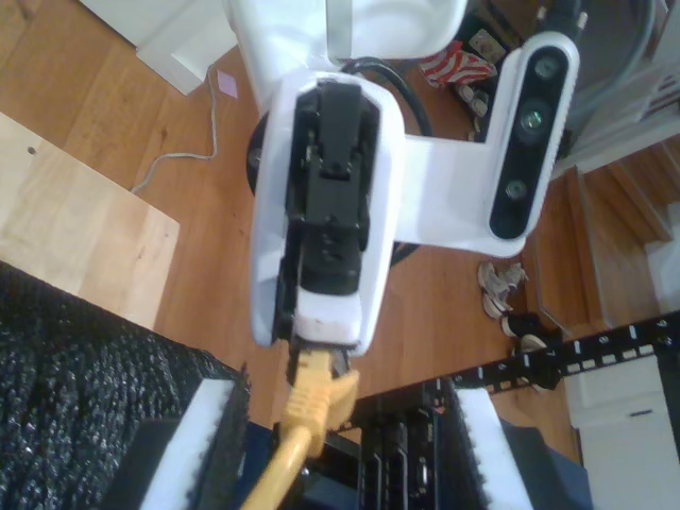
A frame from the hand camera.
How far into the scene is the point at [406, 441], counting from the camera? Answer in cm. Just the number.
57.6
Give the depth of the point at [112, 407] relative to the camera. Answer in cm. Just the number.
52.5
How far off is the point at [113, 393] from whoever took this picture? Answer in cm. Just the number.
52.9
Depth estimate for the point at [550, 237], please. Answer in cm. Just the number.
320.7
